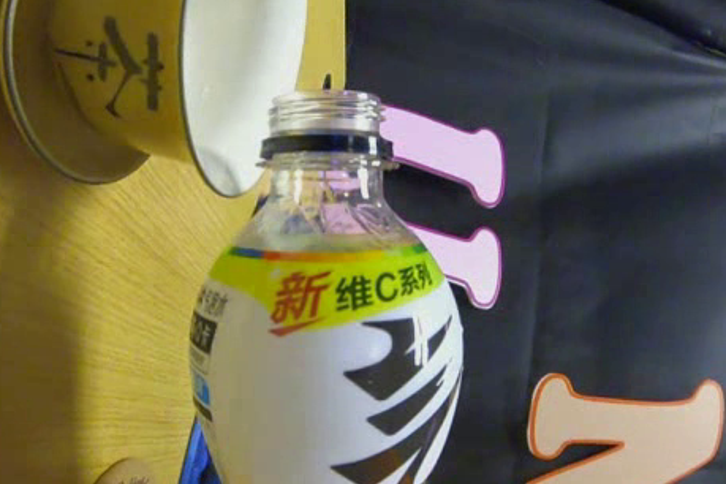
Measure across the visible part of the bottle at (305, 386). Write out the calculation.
Real span ≈ 5.1 cm
Edge pixels: (193, 386), (457, 386)
Span in pixels = 457 - 193 = 264 px
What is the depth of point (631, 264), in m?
0.644
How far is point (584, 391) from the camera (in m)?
0.620
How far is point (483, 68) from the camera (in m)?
0.656
